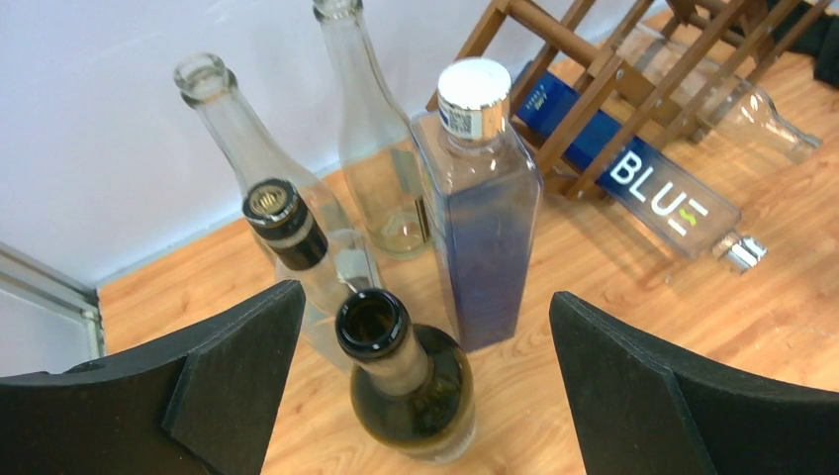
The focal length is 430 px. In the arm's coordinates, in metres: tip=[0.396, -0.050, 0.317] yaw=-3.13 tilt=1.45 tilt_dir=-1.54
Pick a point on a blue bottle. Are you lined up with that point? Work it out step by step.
Blue bottle: at (482, 183)
Going straight down, the gripper lands at: (455, 380)
Offset right in the image ≈ 0.023 m
Offset up in the image ≈ 0.076 m
Image right, in the arm's axes = (cos(yaw), sin(yaw)) = (cos(-3.13), sin(-3.13)) = (-1.000, -0.012)
Image up, in the arm's axes = (-sin(yaw), cos(yaw)) = (0.012, -1.000)
Move = offset right × image right + offset up × image up = 0.023 × (-1.000, -0.012) + 0.076 × (0.012, -1.000) = (-0.022, -0.076) m
Goal = tip + move = (0.396, -0.050) + (-0.022, -0.076) = (0.374, -0.126) m
Distance to move = √((-0.022)² + (-0.076)²) = 0.079 m
Lined up (within 0.02 m)? 0.079 ≥ 0.02, so no
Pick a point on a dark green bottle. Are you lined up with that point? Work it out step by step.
Dark green bottle: at (412, 393)
Going straight down, the gripper lands at: (455, 380)
Offset right in the image ≈ -0.020 m
Offset up in the image ≈ -0.012 m
Image right, in the arm's axes = (cos(yaw), sin(yaw)) = (cos(-3.13), sin(-3.13)) = (-1.000, -0.012)
Image up, in the arm's axes = (-sin(yaw), cos(yaw)) = (0.012, -1.000)
Move = offset right × image right + offset up × image up = -0.020 × (-1.000, -0.012) + (-0.012) × (0.012, -1.000) = (0.020, 0.012) m
Goal = tip + move = (0.396, -0.050) + (0.020, 0.012) = (0.416, -0.038) m
Distance to move = √(0.020² + 0.012²) = 0.023 m
Lined up (within 0.02 m)? 0.023 ≥ 0.02, so no
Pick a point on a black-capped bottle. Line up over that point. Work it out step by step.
Black-capped bottle: at (325, 257)
Going straight down, the gripper lands at: (455, 380)
Offset right in the image ≈ -0.073 m
Offset up in the image ≈ 0.065 m
Image right, in the arm's axes = (cos(yaw), sin(yaw)) = (cos(-3.13), sin(-3.13)) = (-1.000, -0.012)
Image up, in the arm's axes = (-sin(yaw), cos(yaw)) = (0.012, -1.000)
Move = offset right × image right + offset up × image up = -0.073 × (-1.000, -0.012) + 0.065 × (0.012, -1.000) = (0.074, -0.064) m
Goal = tip + move = (0.396, -0.050) + (0.074, -0.064) = (0.470, -0.114) m
Distance to move = √(0.074² + (-0.064)²) = 0.098 m
Lined up before moving (within 0.02 m)? 0.098 ≥ 0.02, so no
